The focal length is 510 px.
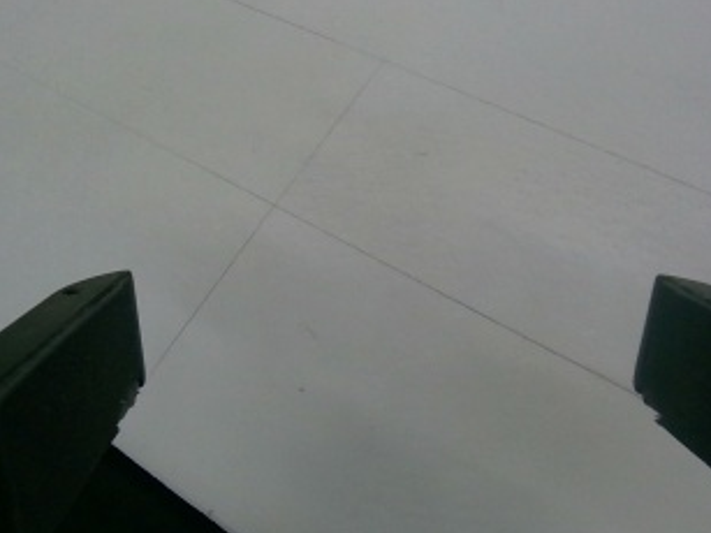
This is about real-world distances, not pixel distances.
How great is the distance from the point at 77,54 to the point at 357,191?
166mm

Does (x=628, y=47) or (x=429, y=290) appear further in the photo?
(x=628, y=47)

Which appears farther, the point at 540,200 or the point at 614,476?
the point at 540,200

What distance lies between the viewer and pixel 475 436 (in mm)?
177

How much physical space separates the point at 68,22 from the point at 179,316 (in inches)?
7.24

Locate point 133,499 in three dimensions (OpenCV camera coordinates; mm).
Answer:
(-77, 81, 171)

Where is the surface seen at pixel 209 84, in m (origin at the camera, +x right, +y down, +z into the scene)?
(-0.071, -0.088, 0.241)

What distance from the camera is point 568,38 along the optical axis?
0.804ft

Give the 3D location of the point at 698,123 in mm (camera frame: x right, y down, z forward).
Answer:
(150, -62, 223)

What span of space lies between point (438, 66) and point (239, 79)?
96 millimetres

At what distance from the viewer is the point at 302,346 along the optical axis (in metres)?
0.19

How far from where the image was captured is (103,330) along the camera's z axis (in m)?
0.08

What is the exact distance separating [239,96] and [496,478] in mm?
196

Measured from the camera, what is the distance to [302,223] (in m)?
0.21

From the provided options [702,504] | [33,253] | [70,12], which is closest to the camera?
[702,504]

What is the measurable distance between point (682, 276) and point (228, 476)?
0.18m

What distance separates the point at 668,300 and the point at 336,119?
0.17m

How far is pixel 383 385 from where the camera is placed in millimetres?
184

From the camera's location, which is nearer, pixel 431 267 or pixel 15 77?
pixel 431 267

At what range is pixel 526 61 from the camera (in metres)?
0.24

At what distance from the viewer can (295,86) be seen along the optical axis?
9.40 inches

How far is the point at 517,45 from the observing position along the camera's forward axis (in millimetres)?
244

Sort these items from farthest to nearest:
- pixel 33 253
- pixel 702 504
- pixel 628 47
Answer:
pixel 628 47 > pixel 33 253 > pixel 702 504
